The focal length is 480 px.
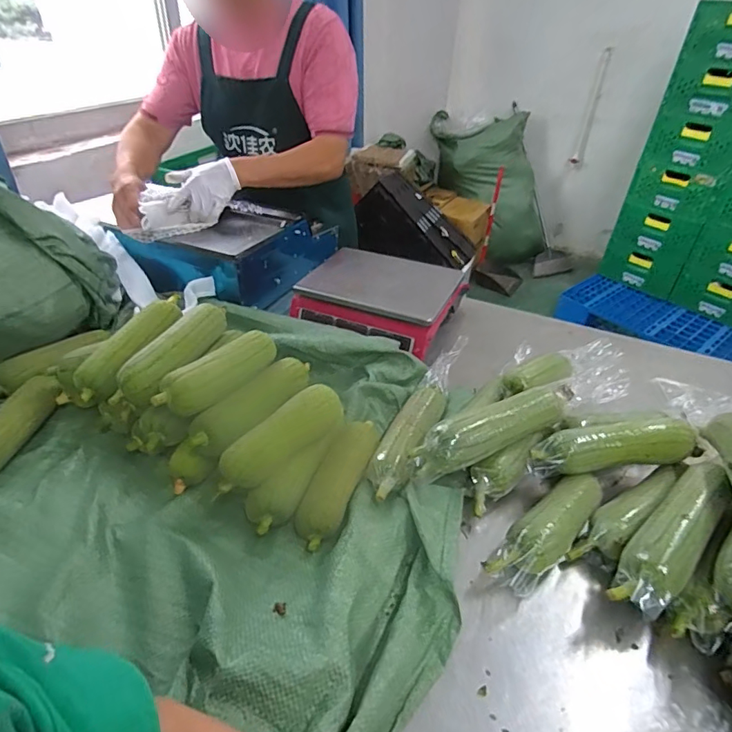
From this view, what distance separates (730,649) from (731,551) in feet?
0.332

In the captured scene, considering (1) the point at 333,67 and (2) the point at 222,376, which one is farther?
(1) the point at 333,67

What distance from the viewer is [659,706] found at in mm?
487

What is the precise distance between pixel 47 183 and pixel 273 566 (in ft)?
4.451

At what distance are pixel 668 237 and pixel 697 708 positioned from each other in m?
2.386

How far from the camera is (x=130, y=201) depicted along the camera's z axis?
0.985 meters

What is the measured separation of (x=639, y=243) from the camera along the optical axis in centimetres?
242.8

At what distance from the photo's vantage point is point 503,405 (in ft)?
2.215

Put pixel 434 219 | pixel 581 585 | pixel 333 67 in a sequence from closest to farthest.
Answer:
pixel 581 585
pixel 333 67
pixel 434 219

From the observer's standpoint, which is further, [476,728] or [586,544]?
[586,544]

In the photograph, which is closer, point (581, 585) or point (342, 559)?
point (342, 559)

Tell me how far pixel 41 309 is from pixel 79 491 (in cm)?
33.7

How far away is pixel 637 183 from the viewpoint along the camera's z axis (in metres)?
2.327

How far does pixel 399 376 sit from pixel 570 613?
420mm

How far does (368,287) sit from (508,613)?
62.2 centimetres

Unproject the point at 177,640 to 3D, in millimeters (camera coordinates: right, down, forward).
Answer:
(-201, 294, 512)

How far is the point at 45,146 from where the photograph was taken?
1336 millimetres

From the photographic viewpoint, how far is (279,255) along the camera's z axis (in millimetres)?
1062

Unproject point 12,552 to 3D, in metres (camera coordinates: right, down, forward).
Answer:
(-0.437, 0.231, 0.590)

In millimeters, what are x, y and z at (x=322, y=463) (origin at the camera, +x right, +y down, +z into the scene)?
(-58, 128, 632)

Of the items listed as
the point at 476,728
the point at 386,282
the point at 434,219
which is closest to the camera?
the point at 476,728

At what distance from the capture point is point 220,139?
3.919 feet

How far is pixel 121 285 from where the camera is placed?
0.975m
